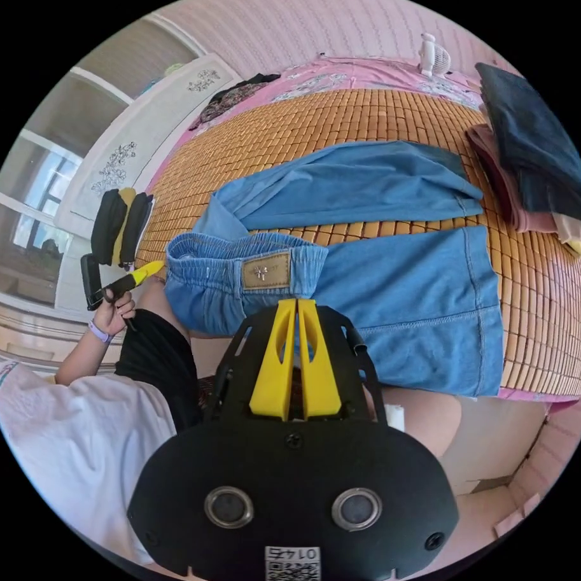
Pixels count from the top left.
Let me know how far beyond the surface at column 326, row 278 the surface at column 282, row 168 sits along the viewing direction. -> about 7.3 centimetres
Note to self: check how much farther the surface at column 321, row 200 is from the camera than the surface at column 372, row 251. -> about 4.3 centimetres
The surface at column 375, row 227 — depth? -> about 20.5 centimetres
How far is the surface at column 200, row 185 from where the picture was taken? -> about 43.2 centimetres
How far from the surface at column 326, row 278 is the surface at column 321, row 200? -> about 11.6 centimetres
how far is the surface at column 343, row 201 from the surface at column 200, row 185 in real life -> about 43.4 centimetres
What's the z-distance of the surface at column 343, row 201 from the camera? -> about 22.0 centimetres
